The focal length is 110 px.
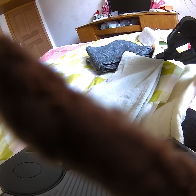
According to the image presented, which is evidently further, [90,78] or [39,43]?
[39,43]

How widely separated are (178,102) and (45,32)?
335.9 centimetres

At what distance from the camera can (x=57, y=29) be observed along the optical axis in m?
2.333

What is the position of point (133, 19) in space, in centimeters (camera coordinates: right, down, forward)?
(36.7, -88.4, 98.8)

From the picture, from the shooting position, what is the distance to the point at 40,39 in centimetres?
243.4

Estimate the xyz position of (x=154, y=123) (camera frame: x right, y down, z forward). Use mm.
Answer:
(80, 36, 144)

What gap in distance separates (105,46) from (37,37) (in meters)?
2.871

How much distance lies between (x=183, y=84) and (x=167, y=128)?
11.9cm

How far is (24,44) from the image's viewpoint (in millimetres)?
2141

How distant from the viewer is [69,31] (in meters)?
2.190

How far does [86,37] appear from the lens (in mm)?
1464

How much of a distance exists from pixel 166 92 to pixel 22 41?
3104 millimetres

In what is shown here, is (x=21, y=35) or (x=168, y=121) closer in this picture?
(x=168, y=121)

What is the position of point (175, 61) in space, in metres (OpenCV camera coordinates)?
(0.213, -0.106, 0.250)

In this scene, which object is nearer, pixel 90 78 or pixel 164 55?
pixel 164 55

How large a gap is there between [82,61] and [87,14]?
178.7 cm

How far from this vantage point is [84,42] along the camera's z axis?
155.4cm

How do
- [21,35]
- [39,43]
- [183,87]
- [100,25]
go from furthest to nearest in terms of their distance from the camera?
[39,43] > [21,35] > [100,25] > [183,87]

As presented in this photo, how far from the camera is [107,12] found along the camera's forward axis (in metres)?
1.302

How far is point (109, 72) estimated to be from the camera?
349mm

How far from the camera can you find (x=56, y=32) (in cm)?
242.4

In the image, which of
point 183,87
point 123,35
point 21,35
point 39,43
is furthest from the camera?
point 39,43

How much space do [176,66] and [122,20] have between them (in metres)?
1.178
